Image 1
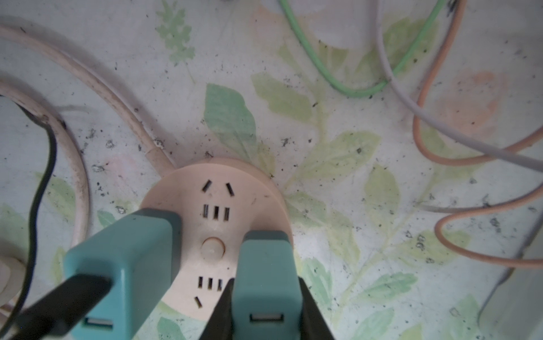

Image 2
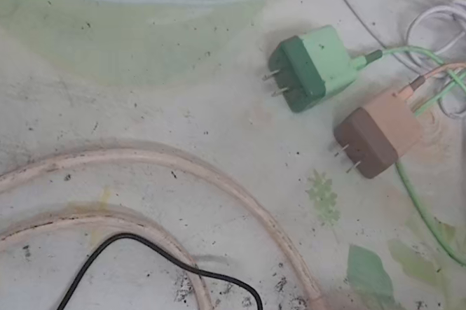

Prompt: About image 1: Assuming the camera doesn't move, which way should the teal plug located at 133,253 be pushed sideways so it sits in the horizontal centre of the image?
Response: right

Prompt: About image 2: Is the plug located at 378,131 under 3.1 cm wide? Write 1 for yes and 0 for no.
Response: 0

